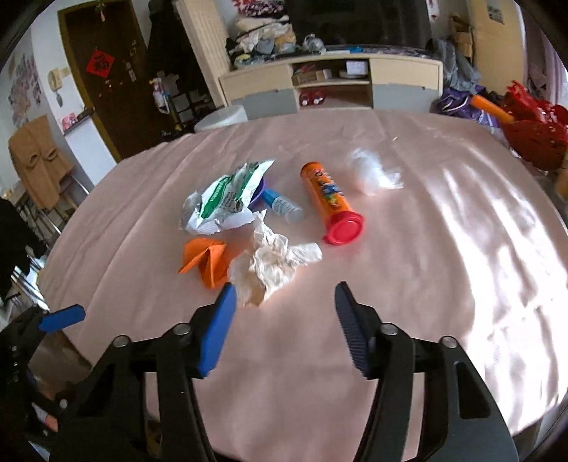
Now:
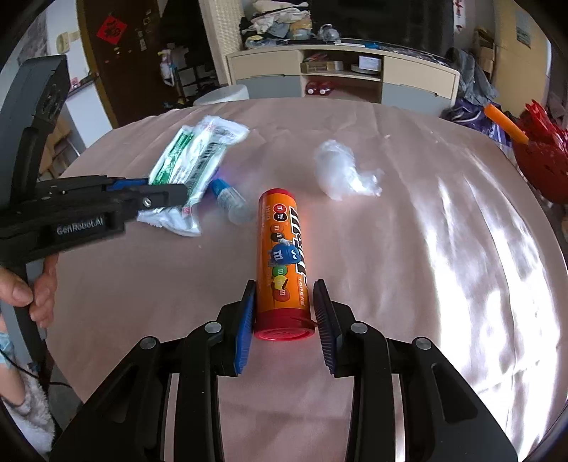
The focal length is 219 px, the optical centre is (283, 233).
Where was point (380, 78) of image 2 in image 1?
[369, 81]
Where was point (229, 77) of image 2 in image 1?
[224, 99]
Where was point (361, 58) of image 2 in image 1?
[348, 63]
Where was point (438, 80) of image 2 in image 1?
[423, 73]
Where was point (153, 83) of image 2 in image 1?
[148, 112]
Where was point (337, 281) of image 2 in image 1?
[385, 254]
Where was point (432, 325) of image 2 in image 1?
[462, 275]
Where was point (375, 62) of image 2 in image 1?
[361, 66]
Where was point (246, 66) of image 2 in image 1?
[239, 86]
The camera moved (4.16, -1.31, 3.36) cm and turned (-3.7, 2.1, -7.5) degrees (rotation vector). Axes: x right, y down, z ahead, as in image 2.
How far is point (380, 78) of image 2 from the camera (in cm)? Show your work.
Same point in image 1: (369, 81)
Lens distortion: too large to triangulate
Depth ≈ 95.3 cm
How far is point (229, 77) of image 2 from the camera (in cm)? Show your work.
Same point in image 1: (224, 99)
Lens distortion: too large to triangulate
Depth ≈ 116.6 cm
